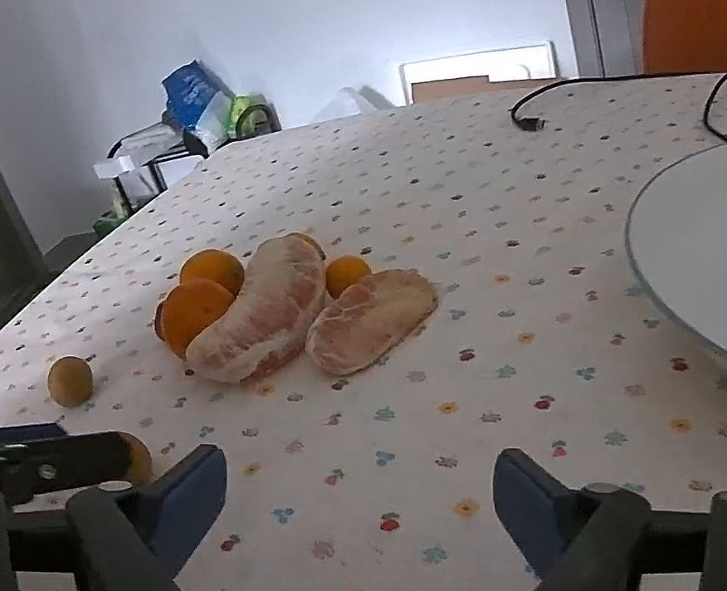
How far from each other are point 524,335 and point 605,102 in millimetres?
311

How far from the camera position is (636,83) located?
50.2 cm

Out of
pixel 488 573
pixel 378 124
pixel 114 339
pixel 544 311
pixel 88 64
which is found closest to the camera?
pixel 488 573

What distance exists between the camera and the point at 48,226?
2.641 meters

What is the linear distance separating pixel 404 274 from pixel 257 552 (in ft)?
0.501

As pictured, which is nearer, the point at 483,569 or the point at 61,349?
the point at 483,569

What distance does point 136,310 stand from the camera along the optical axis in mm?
388

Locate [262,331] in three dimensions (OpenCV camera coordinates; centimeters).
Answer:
(-4.7, 1.7, 28.5)

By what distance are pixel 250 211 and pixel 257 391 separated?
0.758 ft

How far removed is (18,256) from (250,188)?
99.53 inches

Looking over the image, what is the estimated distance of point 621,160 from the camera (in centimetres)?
37.5

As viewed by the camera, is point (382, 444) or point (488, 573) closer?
point (488, 573)

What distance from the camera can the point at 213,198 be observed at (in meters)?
0.538

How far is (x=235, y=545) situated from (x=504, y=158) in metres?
0.323

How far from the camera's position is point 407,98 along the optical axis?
180.5 centimetres

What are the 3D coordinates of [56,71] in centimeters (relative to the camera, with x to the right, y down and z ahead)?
(-125.5, -92.6, 221.0)

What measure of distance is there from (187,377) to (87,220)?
2628 mm

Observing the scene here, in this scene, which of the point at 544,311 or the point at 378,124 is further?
the point at 378,124

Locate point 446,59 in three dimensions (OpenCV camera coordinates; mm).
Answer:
(245, -695, 1724)

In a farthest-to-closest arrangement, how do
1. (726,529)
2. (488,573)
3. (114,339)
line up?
(114,339) > (488,573) > (726,529)

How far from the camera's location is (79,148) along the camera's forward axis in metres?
2.403

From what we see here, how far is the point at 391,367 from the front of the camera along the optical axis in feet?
0.871

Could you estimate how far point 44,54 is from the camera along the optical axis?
2.176 m
